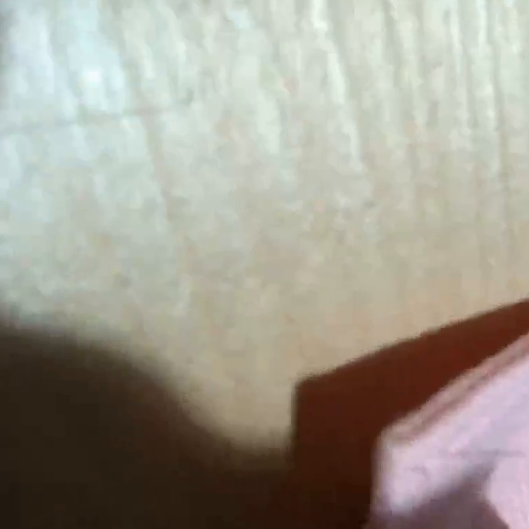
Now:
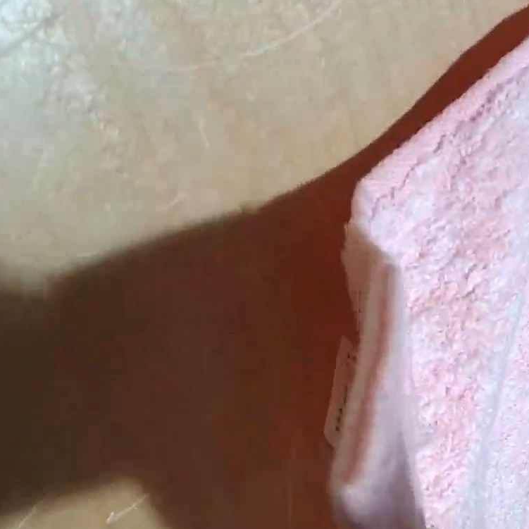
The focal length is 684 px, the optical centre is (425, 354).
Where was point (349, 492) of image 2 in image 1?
moved
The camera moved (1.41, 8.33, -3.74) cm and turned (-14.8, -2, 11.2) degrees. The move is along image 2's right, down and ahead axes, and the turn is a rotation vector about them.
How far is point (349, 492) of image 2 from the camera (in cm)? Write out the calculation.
In image 1: it moved, so can't triangulate
Depth ≈ 9.5 cm
